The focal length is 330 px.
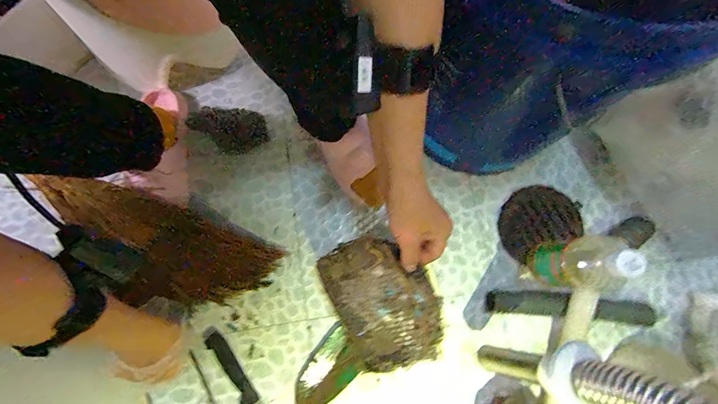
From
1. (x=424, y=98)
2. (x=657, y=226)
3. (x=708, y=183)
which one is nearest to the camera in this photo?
(x=424, y=98)

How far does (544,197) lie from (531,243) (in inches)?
3.10

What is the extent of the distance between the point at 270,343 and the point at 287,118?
1.209 feet

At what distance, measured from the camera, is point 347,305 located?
0.413 metres

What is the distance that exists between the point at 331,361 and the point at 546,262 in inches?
13.82

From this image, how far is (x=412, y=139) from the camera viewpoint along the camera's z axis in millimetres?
306

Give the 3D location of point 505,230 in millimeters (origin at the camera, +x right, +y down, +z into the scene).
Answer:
(237, 47, 541)

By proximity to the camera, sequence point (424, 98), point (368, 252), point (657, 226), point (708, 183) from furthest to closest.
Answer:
point (657, 226)
point (708, 183)
point (368, 252)
point (424, 98)

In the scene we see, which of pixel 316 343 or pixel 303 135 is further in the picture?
pixel 303 135

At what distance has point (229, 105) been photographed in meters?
0.584

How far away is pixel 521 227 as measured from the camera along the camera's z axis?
53.2 centimetres

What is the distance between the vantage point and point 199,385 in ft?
1.604

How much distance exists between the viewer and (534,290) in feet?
1.626

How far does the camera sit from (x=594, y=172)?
21.61 inches

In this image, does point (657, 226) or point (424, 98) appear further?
point (657, 226)

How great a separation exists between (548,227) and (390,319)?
301 mm

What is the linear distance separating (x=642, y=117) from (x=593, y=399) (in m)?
0.375

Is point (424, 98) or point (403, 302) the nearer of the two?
point (424, 98)

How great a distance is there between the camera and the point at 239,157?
0.570m

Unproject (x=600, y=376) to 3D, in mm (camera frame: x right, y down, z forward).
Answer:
(211, 152, 292)

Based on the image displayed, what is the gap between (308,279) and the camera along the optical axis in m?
0.525

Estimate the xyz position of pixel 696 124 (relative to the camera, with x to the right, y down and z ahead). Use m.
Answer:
(0.412, -0.095, 0.407)

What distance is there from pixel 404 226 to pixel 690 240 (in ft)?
1.534
